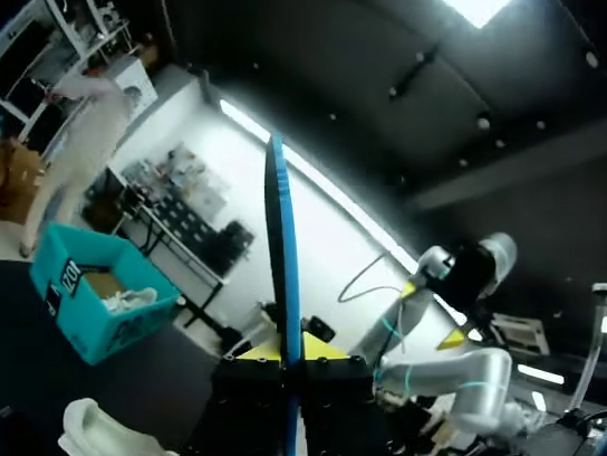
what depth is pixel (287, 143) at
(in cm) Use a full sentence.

Pixel (287, 143) sits 296.1 centimeters from the camera.

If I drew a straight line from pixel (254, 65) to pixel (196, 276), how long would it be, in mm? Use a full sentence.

Measured in 3D, the distance from pixel (254, 65) to pixel (196, 276) is 3219 millimeters.

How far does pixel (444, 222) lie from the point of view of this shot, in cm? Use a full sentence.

From the lens, pixel (444, 222) is about 306.2 centimeters away.

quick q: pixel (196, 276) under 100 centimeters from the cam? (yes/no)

No

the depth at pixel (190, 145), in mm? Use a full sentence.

Measured from the camera, pixel (190, 145) is 3229 millimeters away.

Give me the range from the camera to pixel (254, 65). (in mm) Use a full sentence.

Pixel (254, 65) sits 2929 millimeters from the camera.

